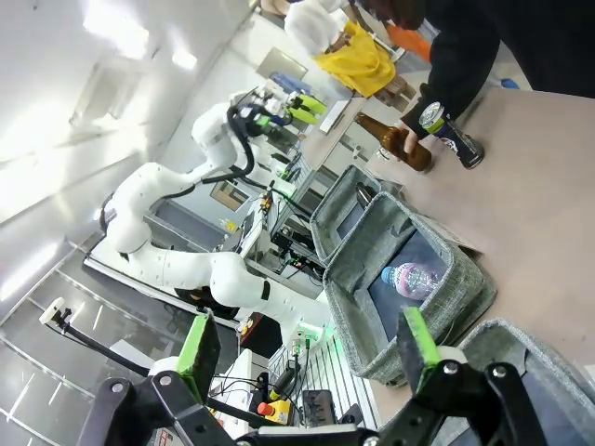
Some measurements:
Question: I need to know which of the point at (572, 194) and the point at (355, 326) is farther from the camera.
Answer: It's the point at (355, 326).

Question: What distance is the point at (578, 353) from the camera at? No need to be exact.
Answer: Somewhere near 0.25 metres.

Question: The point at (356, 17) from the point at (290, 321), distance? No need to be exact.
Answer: They're about 2.43 metres apart.

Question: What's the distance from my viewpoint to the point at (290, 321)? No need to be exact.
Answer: Estimated at 1.03 metres.

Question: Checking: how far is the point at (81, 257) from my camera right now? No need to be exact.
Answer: Estimated at 3.28 metres.

